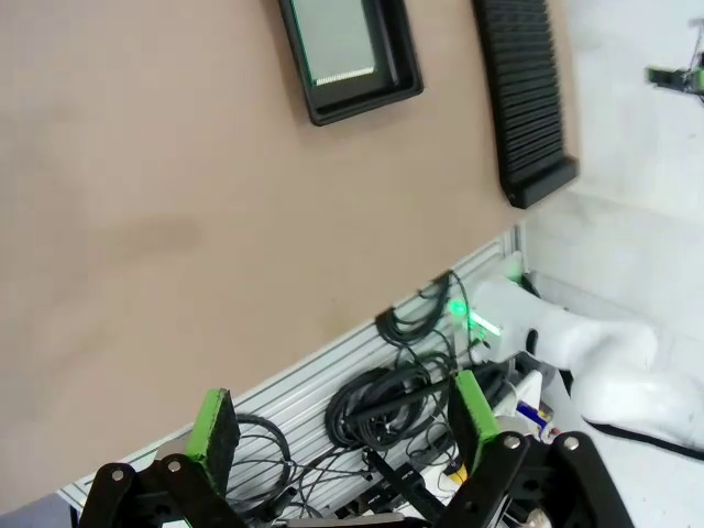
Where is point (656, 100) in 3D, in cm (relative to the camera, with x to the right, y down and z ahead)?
(118.9, -65.7, 111.6)

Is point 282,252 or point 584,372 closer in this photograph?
point 282,252

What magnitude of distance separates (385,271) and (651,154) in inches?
58.31

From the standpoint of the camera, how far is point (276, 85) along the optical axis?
0.334m

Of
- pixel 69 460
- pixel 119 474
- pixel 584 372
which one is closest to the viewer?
pixel 119 474

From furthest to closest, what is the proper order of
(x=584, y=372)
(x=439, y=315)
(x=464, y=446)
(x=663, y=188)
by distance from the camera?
(x=663, y=188) > (x=439, y=315) > (x=584, y=372) > (x=464, y=446)

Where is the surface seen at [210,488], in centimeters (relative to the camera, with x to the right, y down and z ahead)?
(-3.4, 5.4, 8.3)

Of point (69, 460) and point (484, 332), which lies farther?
point (484, 332)

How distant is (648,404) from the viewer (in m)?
0.524

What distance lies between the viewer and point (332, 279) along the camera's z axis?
0.439m

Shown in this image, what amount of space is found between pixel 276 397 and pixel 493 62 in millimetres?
609

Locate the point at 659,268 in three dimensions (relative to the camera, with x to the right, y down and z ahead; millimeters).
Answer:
(1358, -2, 1377)

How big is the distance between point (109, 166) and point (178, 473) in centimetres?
27.8

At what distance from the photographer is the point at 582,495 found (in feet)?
0.250

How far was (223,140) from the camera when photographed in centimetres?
32.5

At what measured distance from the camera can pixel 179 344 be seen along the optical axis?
36.1cm

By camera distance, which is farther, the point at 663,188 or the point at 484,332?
the point at 663,188

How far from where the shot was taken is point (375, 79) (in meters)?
0.385

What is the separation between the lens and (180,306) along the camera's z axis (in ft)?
1.148

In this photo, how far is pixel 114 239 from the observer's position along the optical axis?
29.7 centimetres

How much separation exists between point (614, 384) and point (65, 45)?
2.776 feet

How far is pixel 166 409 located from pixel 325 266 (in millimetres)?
232

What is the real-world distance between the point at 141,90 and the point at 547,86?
0.552m
